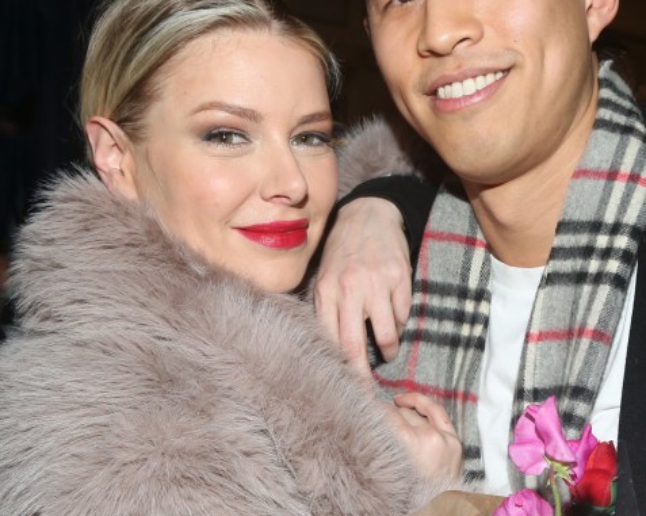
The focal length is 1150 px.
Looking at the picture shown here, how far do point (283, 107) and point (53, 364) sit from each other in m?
0.54

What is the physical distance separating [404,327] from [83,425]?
64cm

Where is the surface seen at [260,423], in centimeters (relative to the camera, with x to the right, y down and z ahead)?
(-7, 20, 139)

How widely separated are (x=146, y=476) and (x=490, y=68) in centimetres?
75

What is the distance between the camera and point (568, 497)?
1.01 m

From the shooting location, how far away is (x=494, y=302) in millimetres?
1794

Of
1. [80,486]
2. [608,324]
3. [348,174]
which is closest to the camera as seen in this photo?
[80,486]

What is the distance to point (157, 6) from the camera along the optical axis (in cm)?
178

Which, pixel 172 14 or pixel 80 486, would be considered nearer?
pixel 80 486

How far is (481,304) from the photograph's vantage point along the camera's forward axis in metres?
1.79

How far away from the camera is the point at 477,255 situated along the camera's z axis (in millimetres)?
1827

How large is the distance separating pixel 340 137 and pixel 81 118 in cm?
54

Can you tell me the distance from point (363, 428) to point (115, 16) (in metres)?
0.78

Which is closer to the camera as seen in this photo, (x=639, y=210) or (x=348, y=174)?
(x=639, y=210)

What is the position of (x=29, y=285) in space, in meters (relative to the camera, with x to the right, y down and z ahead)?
(-0.38, 0.04, 1.55)

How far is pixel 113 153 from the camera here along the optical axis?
1.81 m

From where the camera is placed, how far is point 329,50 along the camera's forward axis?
1941 mm

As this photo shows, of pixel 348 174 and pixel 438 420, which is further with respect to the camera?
pixel 348 174

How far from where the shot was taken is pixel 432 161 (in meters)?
2.08

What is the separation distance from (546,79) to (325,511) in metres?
0.70

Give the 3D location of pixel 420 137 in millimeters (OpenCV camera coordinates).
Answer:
(181, -222, 2134)

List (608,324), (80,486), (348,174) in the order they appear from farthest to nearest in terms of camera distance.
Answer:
(348,174) > (608,324) > (80,486)

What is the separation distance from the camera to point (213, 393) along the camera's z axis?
1.39 metres
